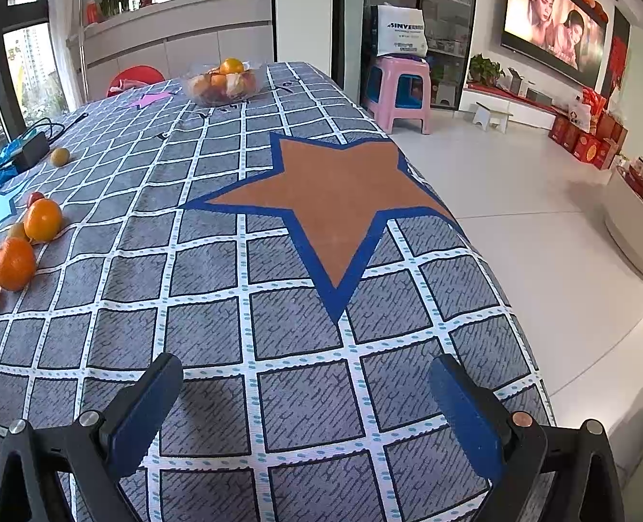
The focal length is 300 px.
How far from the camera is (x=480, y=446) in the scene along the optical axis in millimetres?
62

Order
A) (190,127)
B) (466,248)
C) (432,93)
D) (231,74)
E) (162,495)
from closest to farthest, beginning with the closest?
(162,495), (466,248), (190,127), (231,74), (432,93)

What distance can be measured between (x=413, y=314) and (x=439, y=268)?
32 millimetres

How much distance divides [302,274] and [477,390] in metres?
0.096

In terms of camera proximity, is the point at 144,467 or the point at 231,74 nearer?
the point at 144,467

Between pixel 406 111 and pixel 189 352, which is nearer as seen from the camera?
pixel 189 352

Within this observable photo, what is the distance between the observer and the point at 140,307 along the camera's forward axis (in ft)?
0.427

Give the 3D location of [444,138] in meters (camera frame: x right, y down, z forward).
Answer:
(0.757, -0.751, 1.599)

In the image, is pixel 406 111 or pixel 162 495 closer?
pixel 162 495

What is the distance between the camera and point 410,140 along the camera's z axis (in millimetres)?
1508

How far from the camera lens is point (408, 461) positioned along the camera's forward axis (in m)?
0.086

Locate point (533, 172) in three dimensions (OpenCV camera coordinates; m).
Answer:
(1.324, -0.554, 1.443)

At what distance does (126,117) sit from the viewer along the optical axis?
13.82 inches

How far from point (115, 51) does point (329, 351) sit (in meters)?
1.789

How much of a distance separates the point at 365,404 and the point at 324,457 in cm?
2.6

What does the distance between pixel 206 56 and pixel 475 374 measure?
1688mm

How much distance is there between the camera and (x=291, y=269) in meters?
0.149

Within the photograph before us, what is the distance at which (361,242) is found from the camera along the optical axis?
16.0cm

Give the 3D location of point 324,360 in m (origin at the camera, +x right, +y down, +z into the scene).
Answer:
(0.002, 0.040, 0.116)

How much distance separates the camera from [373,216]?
174mm

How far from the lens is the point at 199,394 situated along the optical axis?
0.341 ft

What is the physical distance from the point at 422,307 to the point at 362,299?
1.12 inches

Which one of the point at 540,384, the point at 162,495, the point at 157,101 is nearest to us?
the point at 162,495
